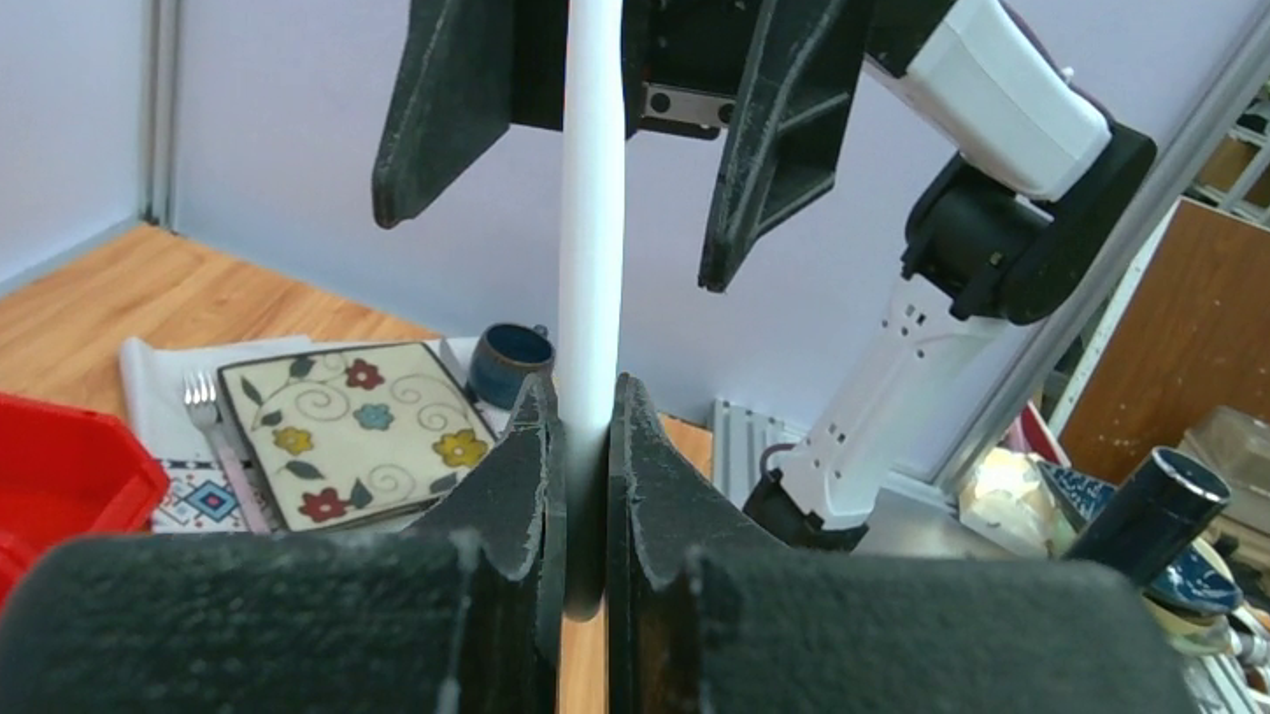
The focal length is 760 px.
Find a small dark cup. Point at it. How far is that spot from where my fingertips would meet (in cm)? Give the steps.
Where the fingertips would meet: pixel (587, 389), depth ≈ 14.9 cm
Small dark cup: pixel (516, 353), depth ≈ 81.2 cm
Ahead = object depth - fingertip depth = 81.2 - 14.9 = 66.3 cm
Right of the fingertips ≈ -8.2 cm
Down from the fingertips ≈ 3.9 cm
Straight-line distance = √(ahead² + right² + down²) = √(66.3² + (-8.2)² + 3.9²) = 66.9 cm
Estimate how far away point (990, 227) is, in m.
0.46
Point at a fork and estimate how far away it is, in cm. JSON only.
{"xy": [200, 390], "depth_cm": 66.6}
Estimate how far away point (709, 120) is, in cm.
21.8
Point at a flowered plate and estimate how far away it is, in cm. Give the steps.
Location: (365, 432)
Edges: (255, 453), (469, 402)
Size in pixels = √((469 - 255)² + (453 - 402)²) = 220 px
Physical size ≈ 20.2 cm
Depth = focal length · physical size / size in pixels = 760 · 20.2 / 220 = 69.8 cm
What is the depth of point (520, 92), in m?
0.22
